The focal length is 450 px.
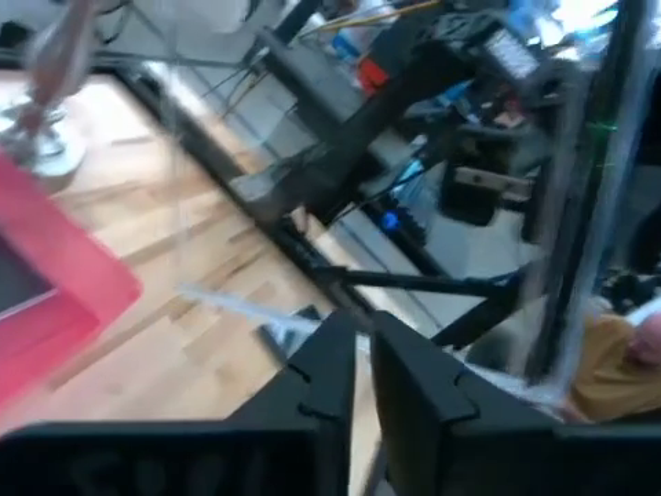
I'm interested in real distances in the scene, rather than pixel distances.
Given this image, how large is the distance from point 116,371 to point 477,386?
440 millimetres

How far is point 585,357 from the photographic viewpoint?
180.6 centimetres

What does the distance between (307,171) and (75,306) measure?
15.82 inches

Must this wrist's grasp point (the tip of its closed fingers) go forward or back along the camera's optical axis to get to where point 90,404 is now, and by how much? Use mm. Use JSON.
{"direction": "forward", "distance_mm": 282}

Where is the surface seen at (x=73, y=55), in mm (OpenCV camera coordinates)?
(-257, -192, 440)

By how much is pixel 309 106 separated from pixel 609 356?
155.0 centimetres

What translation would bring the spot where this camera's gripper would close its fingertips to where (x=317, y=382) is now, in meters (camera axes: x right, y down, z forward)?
(-0.011, 0.001, -0.041)

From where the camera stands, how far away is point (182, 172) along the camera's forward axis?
28.08 inches

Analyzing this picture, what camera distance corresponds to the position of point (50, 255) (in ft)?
1.48

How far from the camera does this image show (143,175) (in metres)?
0.65

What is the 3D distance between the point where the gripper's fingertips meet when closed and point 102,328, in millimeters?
418

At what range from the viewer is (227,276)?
62.8 cm

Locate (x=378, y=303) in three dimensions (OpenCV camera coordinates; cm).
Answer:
(9.0, 10.6, 84.8)

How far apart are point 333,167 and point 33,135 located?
0.40m

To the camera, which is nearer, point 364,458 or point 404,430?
point 404,430

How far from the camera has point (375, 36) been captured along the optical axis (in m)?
1.28

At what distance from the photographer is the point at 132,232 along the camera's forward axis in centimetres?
56.1

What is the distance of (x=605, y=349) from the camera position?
1785 millimetres

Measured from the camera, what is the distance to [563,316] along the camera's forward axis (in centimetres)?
14.1

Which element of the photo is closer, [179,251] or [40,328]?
[40,328]

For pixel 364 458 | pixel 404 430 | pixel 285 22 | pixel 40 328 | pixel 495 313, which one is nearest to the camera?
pixel 404 430

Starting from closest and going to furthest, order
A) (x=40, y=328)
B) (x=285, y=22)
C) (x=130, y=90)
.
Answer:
(x=40, y=328), (x=130, y=90), (x=285, y=22)

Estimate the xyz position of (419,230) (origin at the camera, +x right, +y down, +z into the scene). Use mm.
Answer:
(209, -41, 1058)

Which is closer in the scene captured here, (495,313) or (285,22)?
(495,313)

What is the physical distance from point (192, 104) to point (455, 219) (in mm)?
699

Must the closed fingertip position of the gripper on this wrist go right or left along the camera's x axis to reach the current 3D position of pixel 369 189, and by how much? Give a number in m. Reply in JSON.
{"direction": "right", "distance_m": 0.086}

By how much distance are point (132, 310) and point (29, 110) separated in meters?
0.24
